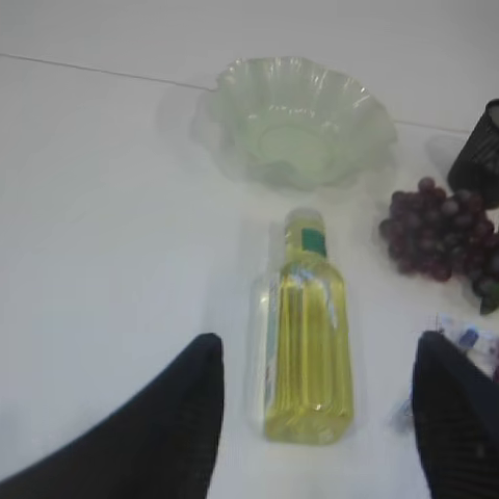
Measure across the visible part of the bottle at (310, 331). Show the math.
True span ≈ 20.6 cm
Edge pixels: (308, 443), (314, 211)
Apparent span = √((314 - 308)² + (443 - 211)²) = 232 px
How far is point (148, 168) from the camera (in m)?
0.534
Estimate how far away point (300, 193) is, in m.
0.569
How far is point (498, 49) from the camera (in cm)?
96.1
